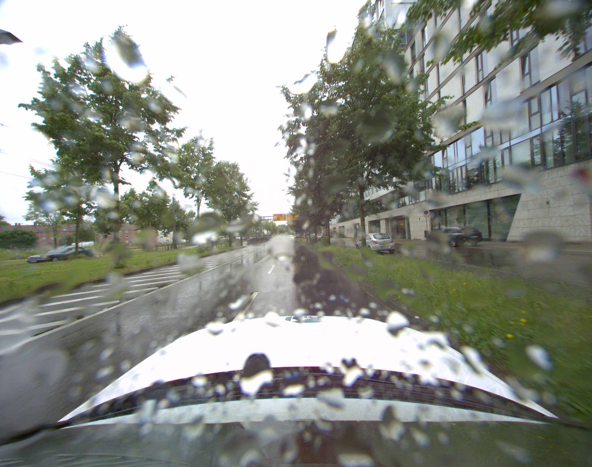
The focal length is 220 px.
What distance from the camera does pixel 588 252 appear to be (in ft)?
32.4

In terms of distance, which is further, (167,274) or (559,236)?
(559,236)

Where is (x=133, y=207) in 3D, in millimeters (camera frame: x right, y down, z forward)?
(-21909, -3193, 29160)

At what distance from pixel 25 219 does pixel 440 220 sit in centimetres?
4886

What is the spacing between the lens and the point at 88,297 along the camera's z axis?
6031 mm

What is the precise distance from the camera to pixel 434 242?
1906cm

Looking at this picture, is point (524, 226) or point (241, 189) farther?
point (241, 189)

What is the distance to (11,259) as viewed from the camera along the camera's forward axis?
3233 cm

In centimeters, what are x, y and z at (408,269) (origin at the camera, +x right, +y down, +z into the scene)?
(327, 110, 667)

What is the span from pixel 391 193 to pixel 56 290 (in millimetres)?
35688

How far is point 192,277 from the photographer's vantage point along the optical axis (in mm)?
8616

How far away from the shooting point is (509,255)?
427 inches

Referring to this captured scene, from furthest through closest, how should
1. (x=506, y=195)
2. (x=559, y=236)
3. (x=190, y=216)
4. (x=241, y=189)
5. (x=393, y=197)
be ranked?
(x=190, y=216) > (x=393, y=197) > (x=241, y=189) > (x=506, y=195) > (x=559, y=236)

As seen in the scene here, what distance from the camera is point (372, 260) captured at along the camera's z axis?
8720 millimetres

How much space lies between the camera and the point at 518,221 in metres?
16.1

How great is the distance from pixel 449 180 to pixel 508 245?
1065 centimetres

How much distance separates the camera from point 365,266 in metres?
7.68

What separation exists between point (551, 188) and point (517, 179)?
2.25m

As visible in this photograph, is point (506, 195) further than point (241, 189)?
No

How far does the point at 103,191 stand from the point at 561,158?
34801 millimetres

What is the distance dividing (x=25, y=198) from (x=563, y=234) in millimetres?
39772

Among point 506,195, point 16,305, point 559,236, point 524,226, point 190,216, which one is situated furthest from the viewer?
point 190,216

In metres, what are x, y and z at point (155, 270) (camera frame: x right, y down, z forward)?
(-7.24, 1.90, 11.06)
